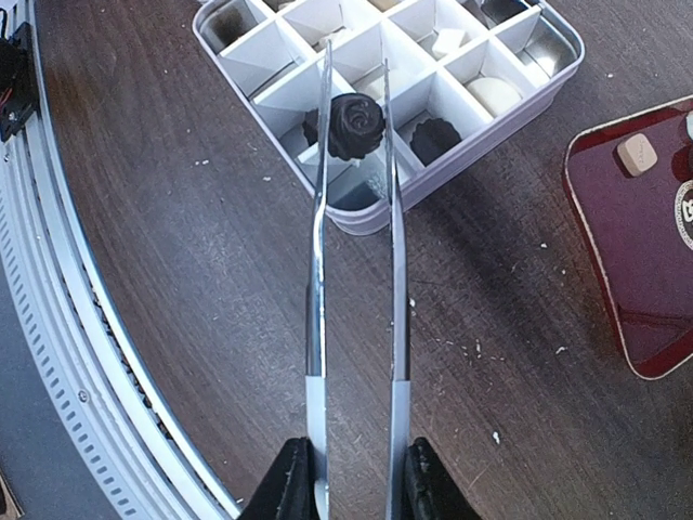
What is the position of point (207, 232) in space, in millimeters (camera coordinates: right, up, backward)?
(-98, 17, -236)

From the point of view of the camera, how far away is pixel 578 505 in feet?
0.615

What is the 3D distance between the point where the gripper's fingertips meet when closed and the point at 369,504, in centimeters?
16.1

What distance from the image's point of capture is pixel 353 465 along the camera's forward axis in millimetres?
211

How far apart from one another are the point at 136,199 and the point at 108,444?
8.03 inches

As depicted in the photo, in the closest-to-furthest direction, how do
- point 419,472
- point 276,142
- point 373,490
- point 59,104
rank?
1. point 419,472
2. point 276,142
3. point 373,490
4. point 59,104

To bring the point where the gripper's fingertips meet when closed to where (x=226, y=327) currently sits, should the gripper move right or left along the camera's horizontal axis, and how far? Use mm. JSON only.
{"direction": "left", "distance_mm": 83}

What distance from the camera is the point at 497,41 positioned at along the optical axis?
0.169 m

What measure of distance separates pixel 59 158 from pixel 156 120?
0.125m

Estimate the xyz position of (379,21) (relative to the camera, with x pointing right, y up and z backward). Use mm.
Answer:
(16, 133, -178)

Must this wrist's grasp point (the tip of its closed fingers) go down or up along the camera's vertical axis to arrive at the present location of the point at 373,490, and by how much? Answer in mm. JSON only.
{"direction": "down", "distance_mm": 99}

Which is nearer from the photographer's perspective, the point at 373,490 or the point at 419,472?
the point at 419,472

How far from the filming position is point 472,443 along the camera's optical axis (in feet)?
0.667

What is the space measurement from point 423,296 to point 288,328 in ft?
0.280

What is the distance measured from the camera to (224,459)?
0.222 m

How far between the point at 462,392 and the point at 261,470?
14.5cm

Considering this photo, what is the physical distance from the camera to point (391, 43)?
0.188m

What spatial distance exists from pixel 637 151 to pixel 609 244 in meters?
0.069

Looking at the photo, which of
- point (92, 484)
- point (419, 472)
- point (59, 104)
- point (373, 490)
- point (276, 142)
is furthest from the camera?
point (59, 104)

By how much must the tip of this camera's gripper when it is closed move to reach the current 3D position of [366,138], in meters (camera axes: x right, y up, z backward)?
(0.004, 0.096, -0.032)

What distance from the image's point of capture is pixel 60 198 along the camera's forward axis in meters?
0.258

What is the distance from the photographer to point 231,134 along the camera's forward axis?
23.9cm

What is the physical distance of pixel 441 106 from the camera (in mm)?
195

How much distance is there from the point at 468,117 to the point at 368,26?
76 millimetres

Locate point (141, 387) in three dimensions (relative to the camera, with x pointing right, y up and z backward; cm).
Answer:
(-16.1, -10.0, -23.8)

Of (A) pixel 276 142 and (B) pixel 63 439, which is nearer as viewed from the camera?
(A) pixel 276 142
